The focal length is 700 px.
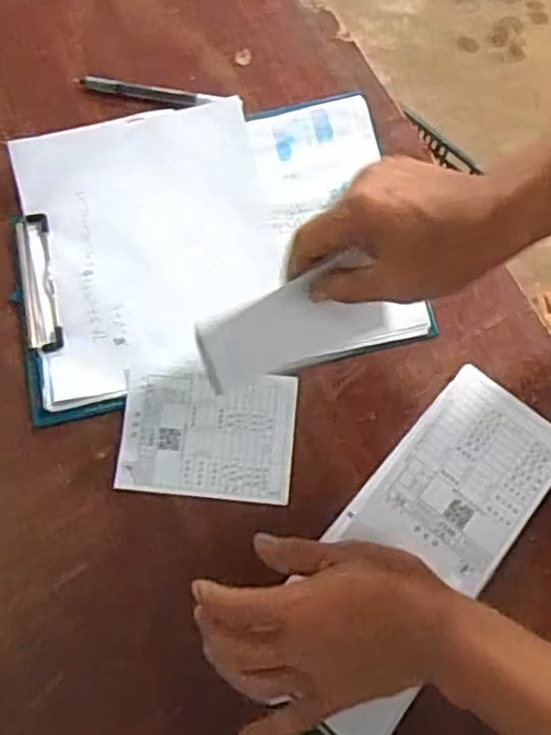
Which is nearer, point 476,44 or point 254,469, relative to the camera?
point 254,469

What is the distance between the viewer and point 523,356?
1.781 feet

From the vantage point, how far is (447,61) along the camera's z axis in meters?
1.380

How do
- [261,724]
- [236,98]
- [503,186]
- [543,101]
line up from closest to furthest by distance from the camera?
[503,186] < [261,724] < [236,98] < [543,101]

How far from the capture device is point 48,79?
59.5 centimetres

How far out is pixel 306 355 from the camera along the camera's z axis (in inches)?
19.30

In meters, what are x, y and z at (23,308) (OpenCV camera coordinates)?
(-0.202, -0.050, 0.560)

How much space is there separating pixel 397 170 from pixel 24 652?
1.324 ft

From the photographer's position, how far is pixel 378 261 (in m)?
0.386

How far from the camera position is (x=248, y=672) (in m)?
0.435

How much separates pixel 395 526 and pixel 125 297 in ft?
0.867

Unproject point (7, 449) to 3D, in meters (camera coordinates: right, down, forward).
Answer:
(-0.200, 0.058, 0.534)

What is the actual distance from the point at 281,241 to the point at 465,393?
0.603ft

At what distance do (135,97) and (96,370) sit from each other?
24.6 centimetres

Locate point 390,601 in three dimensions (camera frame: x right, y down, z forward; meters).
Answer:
(0.066, 0.131, 0.426)

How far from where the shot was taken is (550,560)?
0.505 metres

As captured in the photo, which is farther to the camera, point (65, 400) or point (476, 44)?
point (476, 44)

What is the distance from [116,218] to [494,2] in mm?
1231

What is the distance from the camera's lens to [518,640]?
1.297ft

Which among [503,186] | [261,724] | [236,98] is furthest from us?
[236,98]

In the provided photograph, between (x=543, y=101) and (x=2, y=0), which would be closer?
(x=2, y=0)

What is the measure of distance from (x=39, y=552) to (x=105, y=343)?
0.155 metres

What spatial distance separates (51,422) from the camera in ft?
1.761
